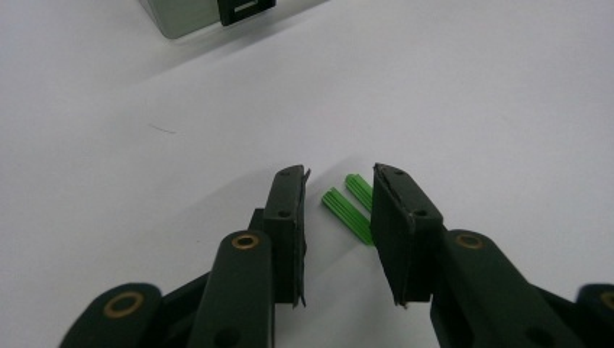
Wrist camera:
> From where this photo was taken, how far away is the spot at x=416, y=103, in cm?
14.1
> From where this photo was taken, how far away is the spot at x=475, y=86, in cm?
14.8
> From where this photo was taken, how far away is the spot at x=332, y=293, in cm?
10.6
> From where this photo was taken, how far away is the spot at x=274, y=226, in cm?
7.0
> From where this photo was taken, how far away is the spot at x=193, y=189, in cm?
11.5
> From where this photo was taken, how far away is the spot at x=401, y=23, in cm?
15.9
